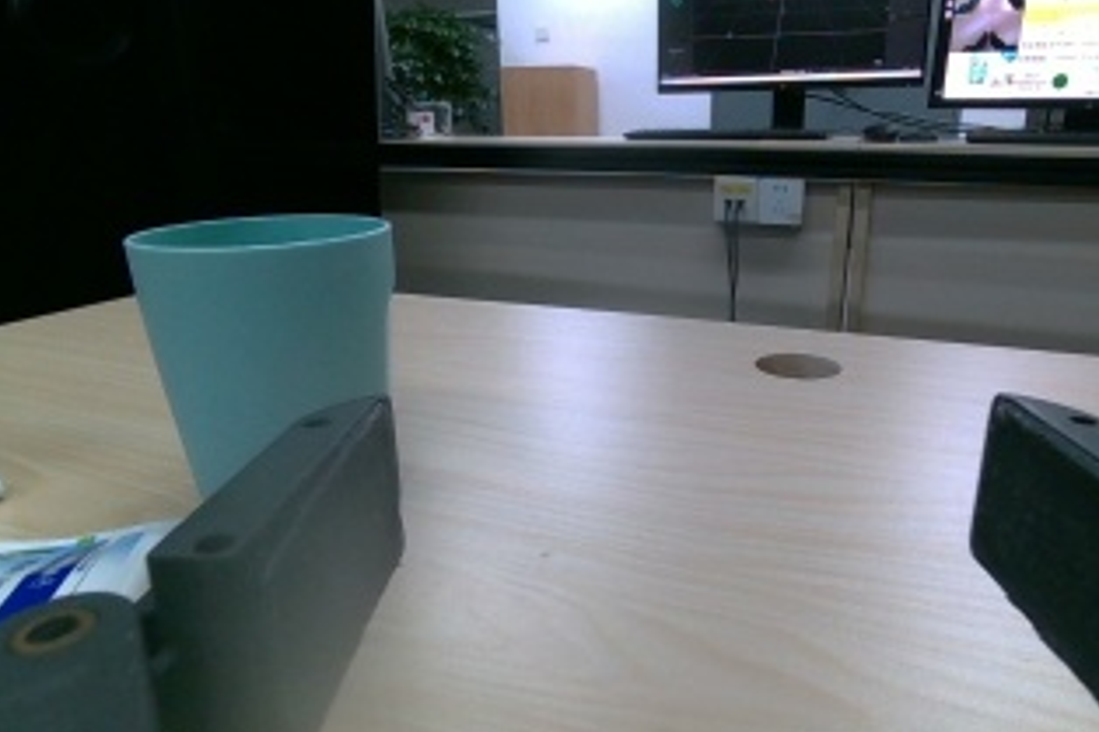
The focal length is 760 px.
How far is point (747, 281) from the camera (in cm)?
149.7
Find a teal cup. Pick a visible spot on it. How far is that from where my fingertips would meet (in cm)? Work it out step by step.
Where the fingertips would meet: at (682, 432), depth ~ 11.2 cm
Teal cup: at (264, 288), depth ~ 23.1 cm
Forward = object depth - fingertip depth = 23.1 - 11.2 = 11.9 cm
Right of the fingertips ~ -11.8 cm
Down from the fingertips ~ -3.7 cm
Distance = sqrt(forward**2 + right**2 + down**2) = sqrt(11.9**2 + (-11.8)**2 + (-3.7)**2) = 17.2 cm
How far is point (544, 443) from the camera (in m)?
0.34
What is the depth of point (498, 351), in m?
0.47
